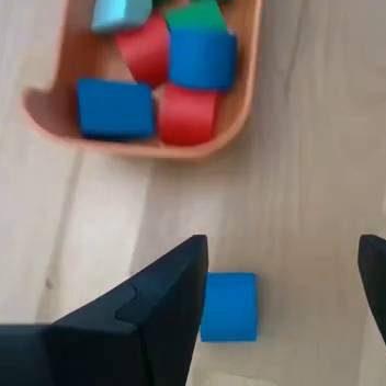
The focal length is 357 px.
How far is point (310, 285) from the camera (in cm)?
21.3
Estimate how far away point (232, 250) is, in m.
0.213
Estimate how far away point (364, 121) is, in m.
0.227
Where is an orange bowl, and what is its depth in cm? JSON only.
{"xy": [224, 140], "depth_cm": 16.3}
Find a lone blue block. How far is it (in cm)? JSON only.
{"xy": [228, 305], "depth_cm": 19.0}
